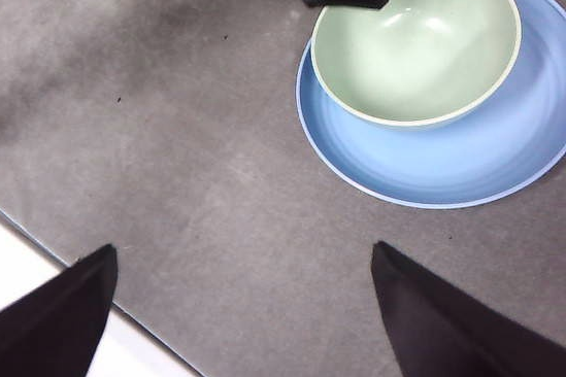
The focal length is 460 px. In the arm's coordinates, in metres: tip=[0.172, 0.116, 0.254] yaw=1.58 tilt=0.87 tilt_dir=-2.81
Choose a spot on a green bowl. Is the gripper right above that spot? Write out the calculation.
Green bowl: at (418, 35)
Going straight down, the gripper lands at: (363, 327)
Error right in the picture ≈ 0.069 m
Error up in the picture ≈ 0.225 m
Picture right, in the arm's axes = (cos(yaw), sin(yaw)) = (cos(1.58), sin(1.58)) = (-0.009, 1.000)
Picture up, in the arm's axes = (-sin(yaw), cos(yaw)) = (-1.000, -0.009)
Move = error right × picture right + error up × picture up = 0.069 × (-0.009, 1.000) + 0.225 × (-1.000, -0.009) = (-0.226, 0.067) m
New position = tip + move = (0.172, 0.116) + (-0.226, 0.067) = (-0.054, 0.183) m
Length of the move = √((-0.226)² + 0.067²) = 0.236 m
Lined up (within 0.02 m)? 0.236 ≥ 0.02, so no
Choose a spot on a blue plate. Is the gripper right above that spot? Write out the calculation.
Blue plate: at (442, 160)
Going straight down, the gripper lands at: (363, 327)
Error right in the picture ≈ 0.070 m
Error up in the picture ≈ 0.113 m
Picture right, in the arm's axes = (cos(yaw), sin(yaw)) = (cos(1.58), sin(1.58)) = (-0.009, 1.000)
Picture up, in the arm's axes = (-sin(yaw), cos(yaw)) = (-1.000, -0.009)
Move = error right × picture right + error up × picture up = 0.070 × (-0.009, 1.000) + 0.113 × (-1.000, -0.009) = (-0.114, 0.069) m
New position = tip + move = (0.172, 0.116) + (-0.114, 0.069) = (0.058, 0.185) m
Length of the move = √((-0.114)² + 0.069²) = 0.133 m
Lined up (within 0.02 m)? 0.133 ≥ 0.02, so no
